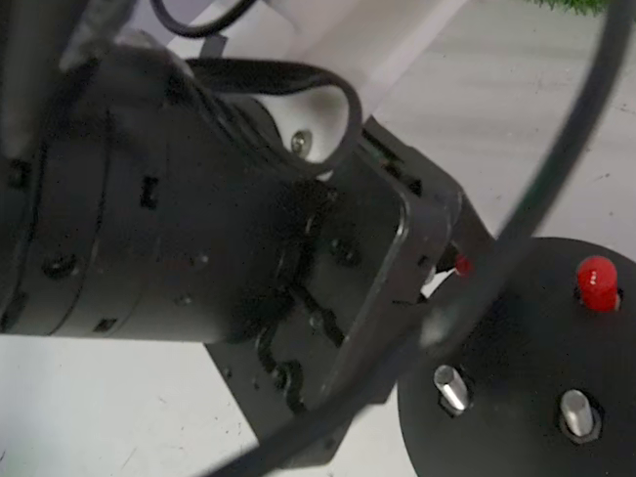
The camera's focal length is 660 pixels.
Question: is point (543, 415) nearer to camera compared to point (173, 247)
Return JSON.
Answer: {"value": false}

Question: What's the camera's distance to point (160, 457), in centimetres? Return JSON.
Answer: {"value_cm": 39.5}

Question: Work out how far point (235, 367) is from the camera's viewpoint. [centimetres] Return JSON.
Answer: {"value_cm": 16.2}

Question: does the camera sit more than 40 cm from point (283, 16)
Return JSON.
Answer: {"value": false}

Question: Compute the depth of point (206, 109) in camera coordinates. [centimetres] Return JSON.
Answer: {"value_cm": 13.0}

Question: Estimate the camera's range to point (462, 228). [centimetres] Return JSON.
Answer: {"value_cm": 15.2}

